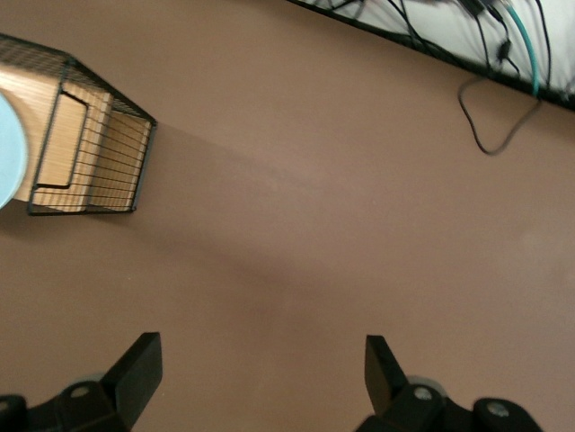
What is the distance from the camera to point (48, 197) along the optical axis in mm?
367

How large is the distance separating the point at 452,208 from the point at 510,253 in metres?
0.13

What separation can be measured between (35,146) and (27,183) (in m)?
0.04

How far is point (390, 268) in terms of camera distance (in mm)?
593

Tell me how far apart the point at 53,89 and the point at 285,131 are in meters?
0.32

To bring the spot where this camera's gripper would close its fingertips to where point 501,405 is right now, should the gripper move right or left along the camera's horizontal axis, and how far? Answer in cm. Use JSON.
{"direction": "right", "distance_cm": 7.0}

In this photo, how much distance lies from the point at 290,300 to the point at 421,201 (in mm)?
279

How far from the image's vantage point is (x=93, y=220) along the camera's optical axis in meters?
0.57

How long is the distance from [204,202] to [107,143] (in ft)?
0.57

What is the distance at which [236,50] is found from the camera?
0.57 metres

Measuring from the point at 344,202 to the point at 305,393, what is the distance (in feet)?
1.09

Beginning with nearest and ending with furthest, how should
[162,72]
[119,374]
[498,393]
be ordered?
[119,374]
[162,72]
[498,393]

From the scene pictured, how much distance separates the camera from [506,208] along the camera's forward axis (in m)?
0.60

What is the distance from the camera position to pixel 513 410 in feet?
0.31

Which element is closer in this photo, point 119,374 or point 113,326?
point 119,374

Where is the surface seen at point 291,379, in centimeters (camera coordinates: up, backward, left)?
(-27.7, -59.3, -0.3)

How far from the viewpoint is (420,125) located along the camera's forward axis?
58.6 cm

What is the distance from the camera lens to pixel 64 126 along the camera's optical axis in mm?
380

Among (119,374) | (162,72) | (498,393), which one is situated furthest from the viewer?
(498,393)

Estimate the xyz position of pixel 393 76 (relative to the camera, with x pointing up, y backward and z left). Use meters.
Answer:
(0.237, -0.581, -0.174)

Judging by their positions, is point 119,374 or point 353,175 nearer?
point 119,374

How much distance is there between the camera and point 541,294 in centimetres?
60.4

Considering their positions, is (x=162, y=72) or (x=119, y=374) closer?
(x=119, y=374)

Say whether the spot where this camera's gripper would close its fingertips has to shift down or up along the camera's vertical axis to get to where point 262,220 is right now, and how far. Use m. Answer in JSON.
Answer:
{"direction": "up", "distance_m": 0.054}

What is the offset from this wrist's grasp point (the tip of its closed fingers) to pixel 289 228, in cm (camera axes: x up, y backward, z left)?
(4.2, -42.0, -1.1)

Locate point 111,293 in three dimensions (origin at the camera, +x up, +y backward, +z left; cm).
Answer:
(-12.8, -57.7, 29.7)

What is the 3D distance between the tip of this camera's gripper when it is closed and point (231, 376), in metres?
0.48
